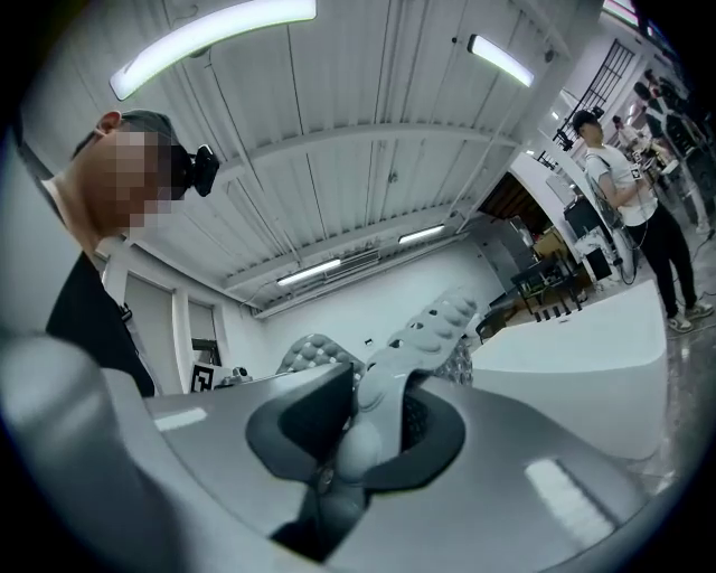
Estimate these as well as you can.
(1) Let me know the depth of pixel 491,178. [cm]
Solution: Approximately 266.8 cm
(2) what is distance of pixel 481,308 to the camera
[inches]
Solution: Approximately 165.1 in
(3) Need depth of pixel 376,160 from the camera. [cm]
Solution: Approximately 177.9 cm
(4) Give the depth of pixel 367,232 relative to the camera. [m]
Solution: Approximately 2.874 m
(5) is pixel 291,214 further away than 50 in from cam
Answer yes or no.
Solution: Yes
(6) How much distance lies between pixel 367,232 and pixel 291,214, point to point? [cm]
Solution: Approximately 133.2 cm
